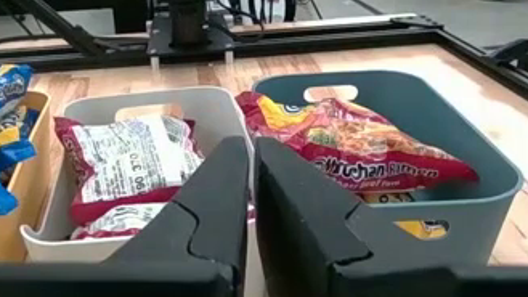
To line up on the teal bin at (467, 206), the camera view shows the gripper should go down.
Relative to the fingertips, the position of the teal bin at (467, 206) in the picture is lower.
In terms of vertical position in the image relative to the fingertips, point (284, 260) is further down.
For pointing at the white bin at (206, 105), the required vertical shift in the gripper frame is down.
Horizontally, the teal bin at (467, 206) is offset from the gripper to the right.
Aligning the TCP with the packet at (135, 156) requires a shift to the left.
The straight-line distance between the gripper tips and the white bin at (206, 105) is 36.0 centimetres.
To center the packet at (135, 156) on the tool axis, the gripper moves 5.6 centimetres left and 12.1 centimetres down.
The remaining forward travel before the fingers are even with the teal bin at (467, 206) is 14.0 centimetres.
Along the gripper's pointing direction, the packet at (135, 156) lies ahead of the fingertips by 21.6 centimetres.
